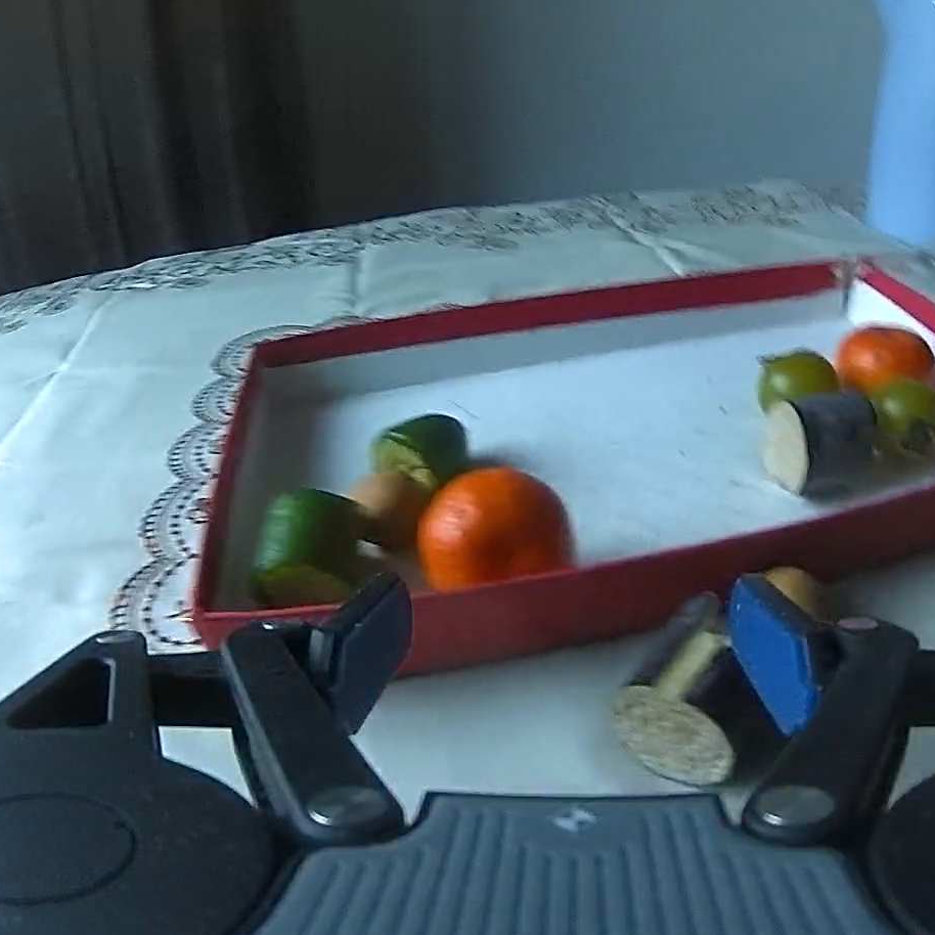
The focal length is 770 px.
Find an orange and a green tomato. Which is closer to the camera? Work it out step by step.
Orange: at (494, 522), depth ≈ 20.5 cm
Green tomato: at (796, 374), depth ≈ 29.9 cm
Depths: 20.5 < 29.9
Answer: orange
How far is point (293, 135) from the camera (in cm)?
124.0
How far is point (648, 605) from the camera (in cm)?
20.7
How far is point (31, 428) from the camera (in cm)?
33.7
